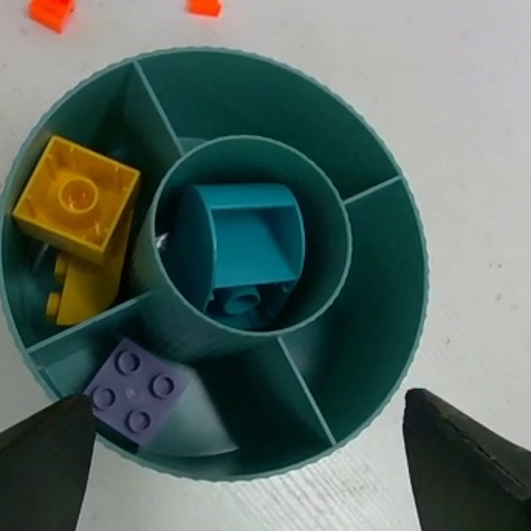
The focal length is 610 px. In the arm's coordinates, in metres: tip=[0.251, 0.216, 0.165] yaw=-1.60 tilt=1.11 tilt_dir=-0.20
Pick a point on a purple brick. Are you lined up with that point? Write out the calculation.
Purple brick: at (138, 392)
Spot straight below the gripper: (163, 427)
Gap right in the picture ≈ -0.015 m
Gap up in the picture ≈ 0.012 m
Picture right, in the arm's axes = (cos(yaw), sin(yaw)) = (cos(-1.60), sin(-1.60)) = (-0.029, -1.000)
Picture up, in the arm's axes = (-sin(yaw), cos(yaw)) = (1.000, -0.029)
Move = gap right · picture right + gap up · picture up = -0.015 · (-0.029, -1.000) + 0.012 · (1.000, -0.029) = (0.012, 0.015) m
Goal = tip + move = (0.251, 0.216) + (0.012, 0.015) = (0.263, 0.231) m
Distance to move = √(0.012² + 0.015²) = 0.019 m
Lined up (within 0.02 m)? 0.019 < 0.02, so yes
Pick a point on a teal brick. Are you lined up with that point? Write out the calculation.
Teal brick: at (242, 242)
Spot straight below the gripper: (163, 427)
Gap right in the picture ≈ 0.008 m
Gap up in the picture ≈ 0.053 m
Picture right, in the arm's axes = (cos(yaw), sin(yaw)) = (cos(-1.60), sin(-1.60)) = (-0.029, -1.000)
Picture up, in the arm's axes = (-sin(yaw), cos(yaw)) = (1.000, -0.029)
Move = gap right · picture right + gap up · picture up = 0.008 · (-0.029, -1.000) + 0.053 · (1.000, -0.029) = (0.053, -0.010) m
Goal = tip + move = (0.251, 0.216) + (0.053, -0.010) = (0.304, 0.206) m
Distance to move = √(0.053² + (-0.010)²) = 0.054 m
Lined up (within 0.02 m)? 0.054 ≥ 0.02, so no
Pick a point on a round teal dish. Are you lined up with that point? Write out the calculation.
Round teal dish: at (387, 358)
Spot straight below the gripper: (163, 427)
Gap right in the picture ≈ 0.071 m
Gap up in the picture ≈ 0.022 m
Picture right, in the arm's axes = (cos(yaw), sin(yaw)) = (cos(-1.60), sin(-1.60)) = (-0.029, -1.000)
Picture up, in the arm's axes = (-sin(yaw), cos(yaw)) = (1.000, -0.029)
Move = gap right · picture right + gap up · picture up = 0.071 · (-0.029, -1.000) + 0.022 · (1.000, -0.029) = (0.020, -0.072) m
Goal = tip + move = (0.251, 0.216) + (0.020, -0.072) = (0.271, 0.144) m
Distance to move = √(0.020² + (-0.072)²) = 0.075 m
Lined up (within 0.02 m)? 0.075 ≥ 0.02, so no
